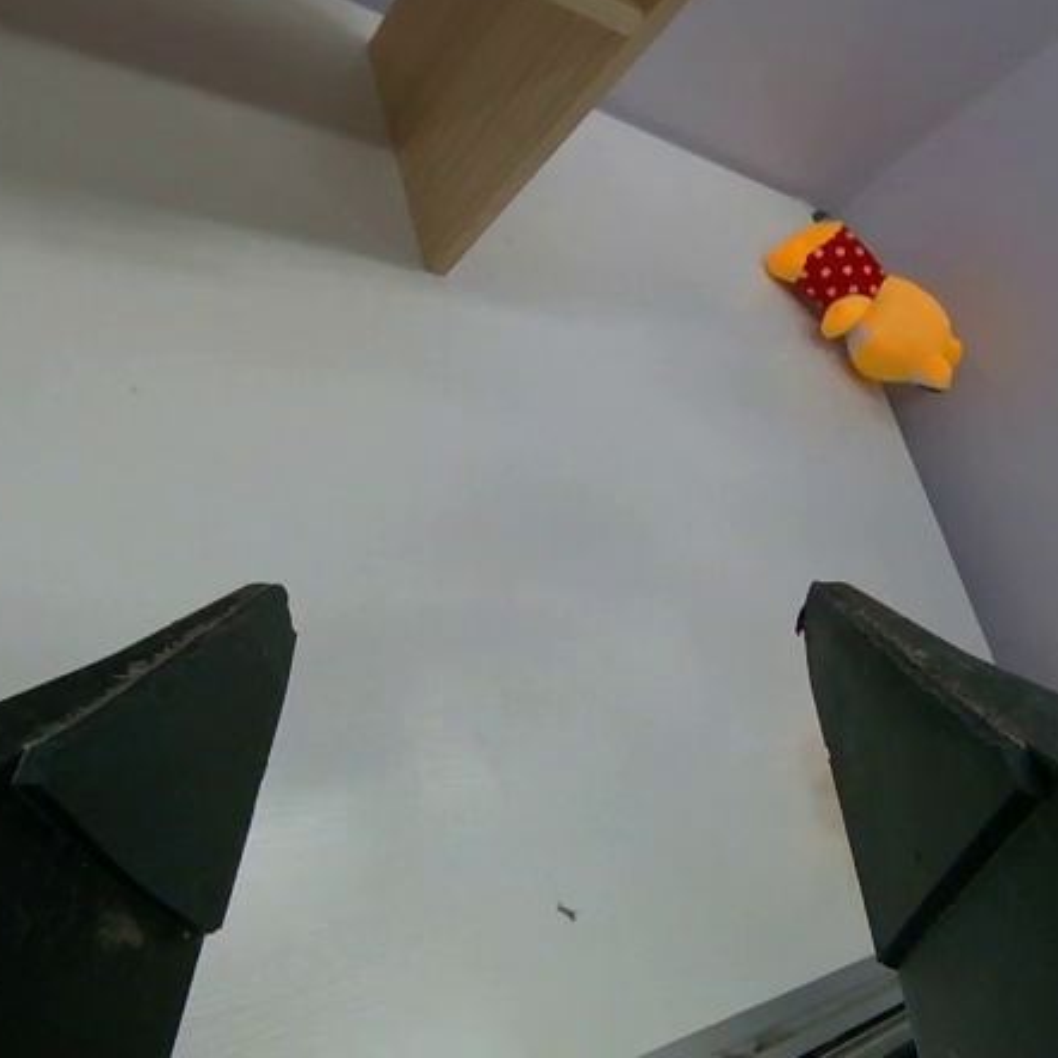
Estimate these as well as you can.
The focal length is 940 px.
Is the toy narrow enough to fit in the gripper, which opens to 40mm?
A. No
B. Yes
A
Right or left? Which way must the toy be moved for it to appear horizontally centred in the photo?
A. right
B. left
B
